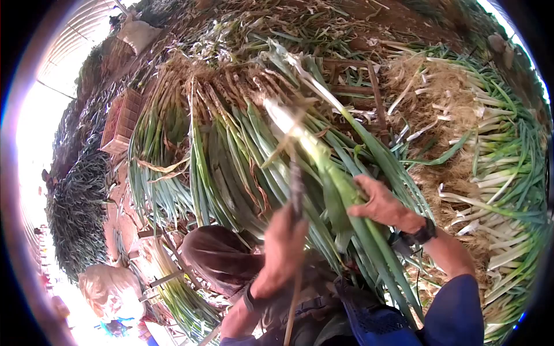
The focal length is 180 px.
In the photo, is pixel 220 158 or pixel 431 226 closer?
pixel 431 226

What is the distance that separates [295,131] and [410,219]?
33.4 cm

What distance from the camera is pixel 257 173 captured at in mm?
561

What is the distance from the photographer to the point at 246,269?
44.0 centimetres

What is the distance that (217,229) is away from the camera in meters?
0.517

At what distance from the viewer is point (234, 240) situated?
545mm

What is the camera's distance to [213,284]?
1.318 ft

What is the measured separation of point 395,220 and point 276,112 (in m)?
0.440

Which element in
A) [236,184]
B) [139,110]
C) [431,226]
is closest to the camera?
[431,226]

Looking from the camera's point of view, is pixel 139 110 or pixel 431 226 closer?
pixel 431 226

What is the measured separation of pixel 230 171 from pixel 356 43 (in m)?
1.379

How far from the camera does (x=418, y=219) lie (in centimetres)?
26.3

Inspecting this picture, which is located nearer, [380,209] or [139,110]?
[380,209]

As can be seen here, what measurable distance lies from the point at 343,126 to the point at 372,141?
0.493m

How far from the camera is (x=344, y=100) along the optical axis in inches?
39.54

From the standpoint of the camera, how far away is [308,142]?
41.9 cm

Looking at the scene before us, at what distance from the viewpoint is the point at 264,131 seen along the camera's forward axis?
1.849 ft

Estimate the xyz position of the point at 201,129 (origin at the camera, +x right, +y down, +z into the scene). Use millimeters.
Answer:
(-346, -185, 619)

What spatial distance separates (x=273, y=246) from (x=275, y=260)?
1.02 inches

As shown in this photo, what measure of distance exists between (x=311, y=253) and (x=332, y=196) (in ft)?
0.813

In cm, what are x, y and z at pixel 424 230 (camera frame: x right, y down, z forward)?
(25.4, 10.3, 24.9)

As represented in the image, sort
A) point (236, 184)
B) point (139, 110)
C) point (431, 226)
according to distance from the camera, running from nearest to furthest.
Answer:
point (431, 226), point (236, 184), point (139, 110)

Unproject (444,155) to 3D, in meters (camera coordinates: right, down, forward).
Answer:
(0.748, -0.099, 0.603)
